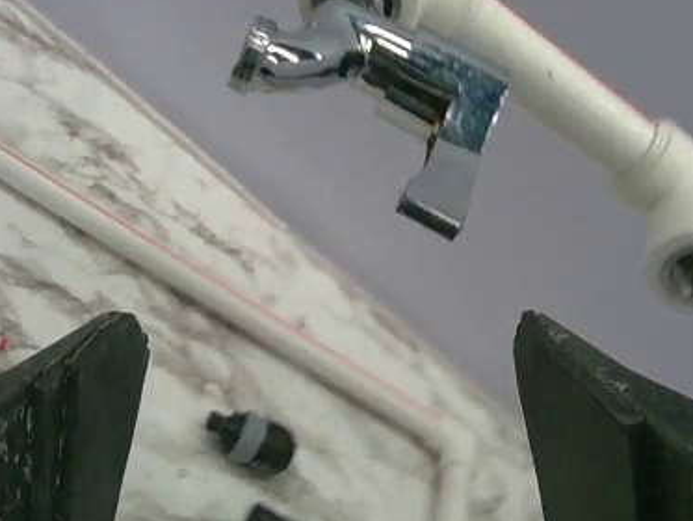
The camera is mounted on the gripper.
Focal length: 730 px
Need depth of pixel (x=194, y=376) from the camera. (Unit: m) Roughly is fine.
Estimated at 0.57 m.
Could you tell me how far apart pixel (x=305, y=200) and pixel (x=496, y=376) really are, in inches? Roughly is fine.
Just about 10 in.
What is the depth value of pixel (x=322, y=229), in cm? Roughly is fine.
Maybe 75 cm.
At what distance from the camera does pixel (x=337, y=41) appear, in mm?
About 176 mm from the camera.
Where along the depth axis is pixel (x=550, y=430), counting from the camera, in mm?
It's 123 mm away.
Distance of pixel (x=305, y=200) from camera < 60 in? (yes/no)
Yes
